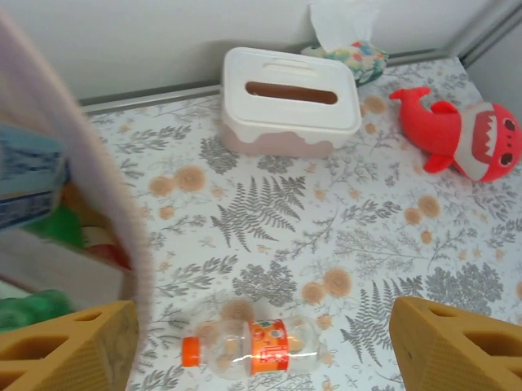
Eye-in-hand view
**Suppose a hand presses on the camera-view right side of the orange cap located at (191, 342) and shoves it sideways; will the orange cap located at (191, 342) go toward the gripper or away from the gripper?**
away from the gripper

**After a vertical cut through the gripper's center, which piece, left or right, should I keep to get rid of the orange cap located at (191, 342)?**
right

